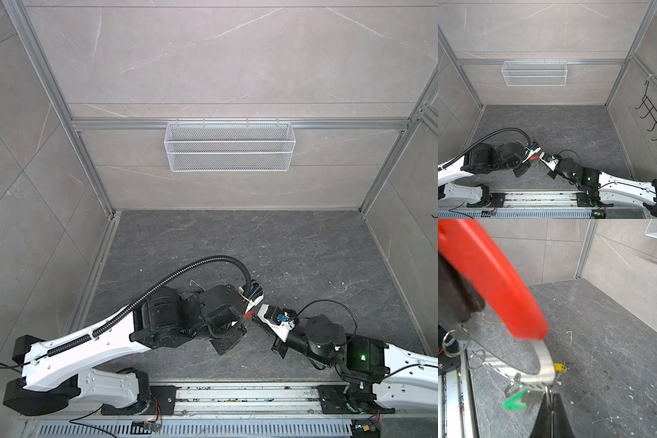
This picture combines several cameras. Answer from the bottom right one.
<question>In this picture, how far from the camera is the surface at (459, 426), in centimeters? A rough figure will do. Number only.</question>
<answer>25</answer>
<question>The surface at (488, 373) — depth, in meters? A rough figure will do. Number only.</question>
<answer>0.32</answer>
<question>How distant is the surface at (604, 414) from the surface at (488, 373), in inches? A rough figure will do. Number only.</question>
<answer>12</answer>
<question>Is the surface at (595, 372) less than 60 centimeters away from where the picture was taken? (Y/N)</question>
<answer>Y.</answer>
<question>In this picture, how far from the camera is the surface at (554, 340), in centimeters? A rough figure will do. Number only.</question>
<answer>42</answer>
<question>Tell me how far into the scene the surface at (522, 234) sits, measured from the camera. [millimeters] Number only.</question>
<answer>578</answer>
